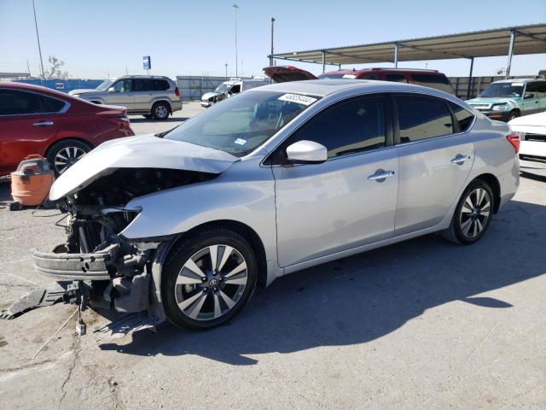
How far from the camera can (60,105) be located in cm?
672

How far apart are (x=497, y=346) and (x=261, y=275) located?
1733mm

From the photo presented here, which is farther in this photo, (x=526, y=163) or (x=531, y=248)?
(x=526, y=163)

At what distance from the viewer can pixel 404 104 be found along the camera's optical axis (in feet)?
12.5

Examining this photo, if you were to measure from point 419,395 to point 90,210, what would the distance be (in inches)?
97.0

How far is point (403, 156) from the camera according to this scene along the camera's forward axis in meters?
3.68

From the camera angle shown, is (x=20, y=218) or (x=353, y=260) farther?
(x=20, y=218)

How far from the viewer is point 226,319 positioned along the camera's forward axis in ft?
9.98

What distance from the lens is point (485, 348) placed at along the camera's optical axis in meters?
2.82

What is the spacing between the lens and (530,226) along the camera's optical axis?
520cm

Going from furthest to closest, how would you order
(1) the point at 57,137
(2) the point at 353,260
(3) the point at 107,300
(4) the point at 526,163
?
(4) the point at 526,163 > (1) the point at 57,137 > (2) the point at 353,260 > (3) the point at 107,300

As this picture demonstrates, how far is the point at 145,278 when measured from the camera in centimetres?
270

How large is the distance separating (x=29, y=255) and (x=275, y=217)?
2812 millimetres

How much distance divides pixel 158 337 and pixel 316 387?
3.87ft

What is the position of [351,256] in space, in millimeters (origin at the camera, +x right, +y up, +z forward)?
(822, -538, 4316)

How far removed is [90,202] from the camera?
10.3 feet

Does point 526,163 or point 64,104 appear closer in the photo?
point 64,104

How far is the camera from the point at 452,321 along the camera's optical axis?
3139 millimetres

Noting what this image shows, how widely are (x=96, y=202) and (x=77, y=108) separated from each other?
4.43m

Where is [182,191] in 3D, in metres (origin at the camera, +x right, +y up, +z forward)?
(-0.61, 0.09, 2.79)

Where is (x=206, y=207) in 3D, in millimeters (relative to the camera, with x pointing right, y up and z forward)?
(-444, -14, 2781)

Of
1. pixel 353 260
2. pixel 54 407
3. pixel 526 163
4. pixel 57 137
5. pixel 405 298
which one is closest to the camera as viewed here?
pixel 54 407

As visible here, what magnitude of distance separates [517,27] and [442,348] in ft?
63.8
